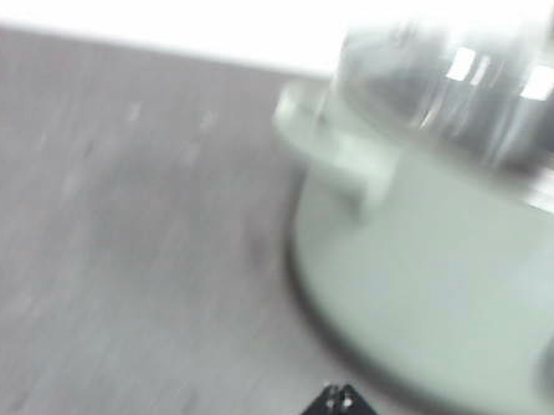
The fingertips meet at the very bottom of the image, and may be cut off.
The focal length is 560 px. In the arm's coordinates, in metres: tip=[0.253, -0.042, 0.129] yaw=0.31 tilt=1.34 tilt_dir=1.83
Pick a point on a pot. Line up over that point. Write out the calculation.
Pot: at (477, 278)
Where the gripper would land: below the picture
Offset right in the picture ≈ 0.064 m
Offset up in the picture ≈ 0.104 m
Picture right, in the arm's axes = (cos(yaw), sin(yaw)) = (cos(0.31), sin(0.31)) = (0.952, 0.305)
Picture up, in the arm's axes = (-sin(yaw), cos(yaw)) = (-0.305, 0.952)
Move = offset right · picture right + offset up · picture up = 0.064 · (0.952, 0.305) + 0.104 · (-0.305, 0.952) = (0.029, 0.119) m
New position = tip + move = (0.253, -0.042) + (0.029, 0.119) = (0.282, 0.077) m
Length of the move = √(0.029² + 0.119²) = 0.122 m
Lined up to begin with (within 0.02 m)? 0.122 ≥ 0.02, so no
